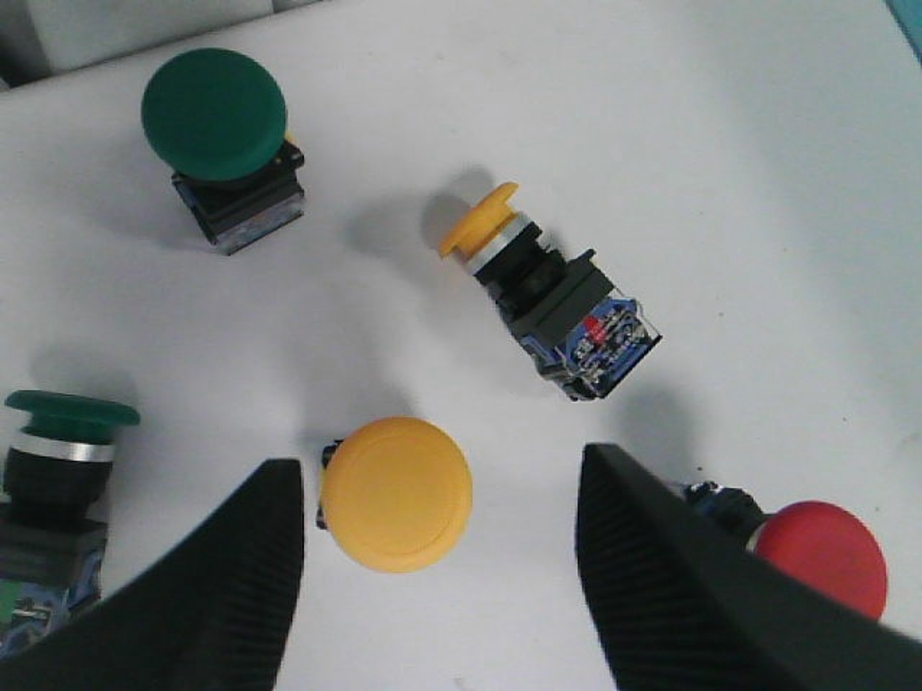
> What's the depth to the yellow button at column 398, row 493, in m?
The yellow button at column 398, row 493 sits about 0.180 m away.
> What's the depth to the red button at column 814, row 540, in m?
The red button at column 814, row 540 sits about 0.195 m away.
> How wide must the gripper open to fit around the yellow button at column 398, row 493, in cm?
I'd say 3.8 cm.
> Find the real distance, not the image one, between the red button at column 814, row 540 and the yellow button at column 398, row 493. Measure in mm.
My estimate is 115 mm.
